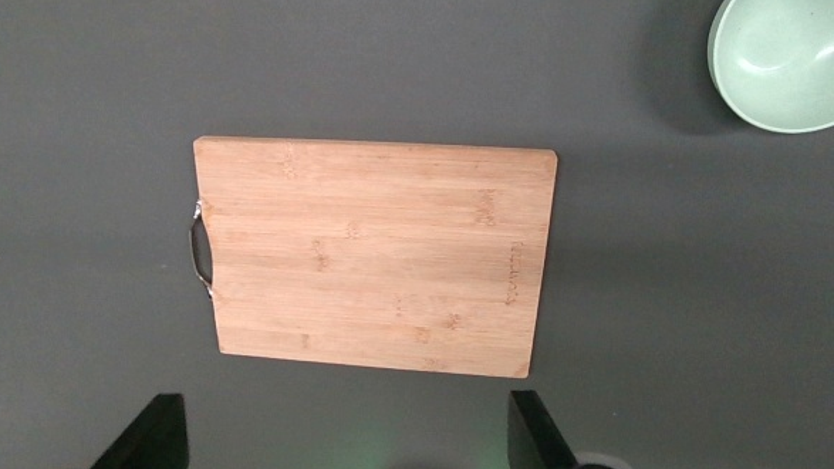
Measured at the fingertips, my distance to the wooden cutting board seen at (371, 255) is 37.1 cm.
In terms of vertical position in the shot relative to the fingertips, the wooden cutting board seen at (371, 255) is further up.
